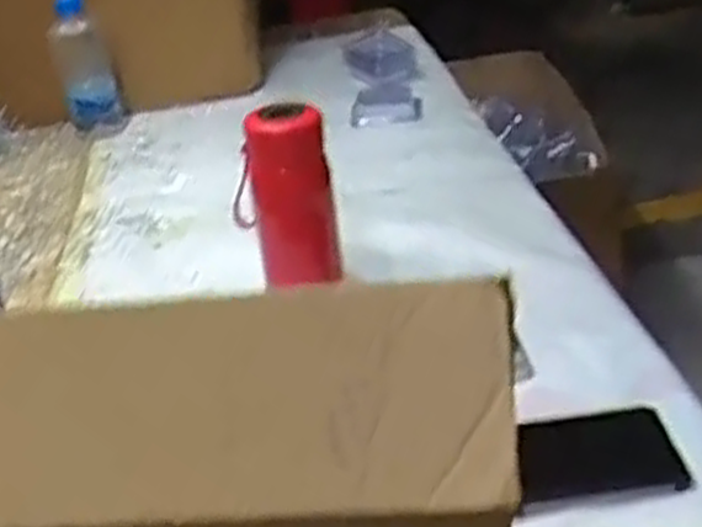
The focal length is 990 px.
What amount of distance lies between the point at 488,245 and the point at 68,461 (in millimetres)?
615

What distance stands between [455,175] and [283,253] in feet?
0.847

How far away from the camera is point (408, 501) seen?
15.19 inches

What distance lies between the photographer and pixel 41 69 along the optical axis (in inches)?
57.08

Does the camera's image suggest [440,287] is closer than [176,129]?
Yes

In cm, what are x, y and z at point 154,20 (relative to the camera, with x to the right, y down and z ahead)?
(-27.4, -33.9, 136.3)

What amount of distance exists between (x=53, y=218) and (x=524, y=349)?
0.606 metres

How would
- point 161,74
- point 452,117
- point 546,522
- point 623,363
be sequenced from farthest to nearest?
point 161,74
point 452,117
point 623,363
point 546,522

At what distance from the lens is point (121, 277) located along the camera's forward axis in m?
0.982

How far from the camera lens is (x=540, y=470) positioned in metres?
0.632

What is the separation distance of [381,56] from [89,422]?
1.109 m

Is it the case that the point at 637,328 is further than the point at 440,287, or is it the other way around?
the point at 637,328

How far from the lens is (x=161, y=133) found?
4.222ft

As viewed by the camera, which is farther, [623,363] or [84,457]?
[623,363]

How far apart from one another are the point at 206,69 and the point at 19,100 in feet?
1.027

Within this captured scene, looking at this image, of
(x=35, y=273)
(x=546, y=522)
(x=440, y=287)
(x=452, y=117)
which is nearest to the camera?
(x=440, y=287)

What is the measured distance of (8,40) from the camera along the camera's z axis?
55.50 inches

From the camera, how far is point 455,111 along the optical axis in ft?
4.151

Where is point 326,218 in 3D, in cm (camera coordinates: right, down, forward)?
(-2.1, -4.0, 86.9)

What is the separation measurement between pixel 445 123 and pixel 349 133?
134mm

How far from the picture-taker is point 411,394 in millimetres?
387

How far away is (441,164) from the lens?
3.612 feet

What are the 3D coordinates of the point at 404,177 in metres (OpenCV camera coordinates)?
(0.060, -0.095, 1.092)
